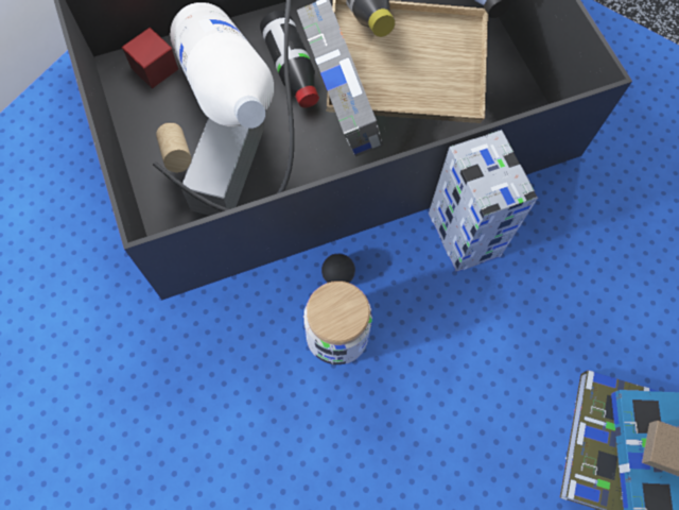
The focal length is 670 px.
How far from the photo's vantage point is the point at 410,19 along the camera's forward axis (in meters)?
0.872

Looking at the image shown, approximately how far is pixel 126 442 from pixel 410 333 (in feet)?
1.185

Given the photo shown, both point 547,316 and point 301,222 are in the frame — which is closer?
point 301,222

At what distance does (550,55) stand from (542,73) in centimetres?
3.7

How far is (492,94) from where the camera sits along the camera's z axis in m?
0.971

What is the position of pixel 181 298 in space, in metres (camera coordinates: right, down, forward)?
(-0.199, 0.054, 0.853)

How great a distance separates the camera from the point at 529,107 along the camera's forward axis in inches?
37.91

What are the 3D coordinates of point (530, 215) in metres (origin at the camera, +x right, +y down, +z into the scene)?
(0.256, -0.053, 0.903)

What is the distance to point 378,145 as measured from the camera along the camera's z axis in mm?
825

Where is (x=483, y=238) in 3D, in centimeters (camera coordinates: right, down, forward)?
(16.7, -1.9, 78.2)

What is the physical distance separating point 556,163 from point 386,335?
13.40 inches

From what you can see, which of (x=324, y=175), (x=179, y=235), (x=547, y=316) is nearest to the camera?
(x=179, y=235)

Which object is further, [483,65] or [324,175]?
[324,175]

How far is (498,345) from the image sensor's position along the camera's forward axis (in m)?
0.836

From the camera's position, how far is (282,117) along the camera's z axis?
3.121ft

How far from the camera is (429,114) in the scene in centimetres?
84.0

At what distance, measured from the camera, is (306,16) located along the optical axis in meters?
0.770

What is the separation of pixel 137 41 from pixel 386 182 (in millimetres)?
425

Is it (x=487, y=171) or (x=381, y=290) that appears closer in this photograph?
(x=487, y=171)

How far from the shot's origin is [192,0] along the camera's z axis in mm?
958

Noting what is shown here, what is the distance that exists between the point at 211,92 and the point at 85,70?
214mm

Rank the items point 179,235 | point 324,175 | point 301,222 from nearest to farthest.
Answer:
point 179,235 < point 301,222 < point 324,175

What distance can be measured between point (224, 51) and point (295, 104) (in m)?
0.232
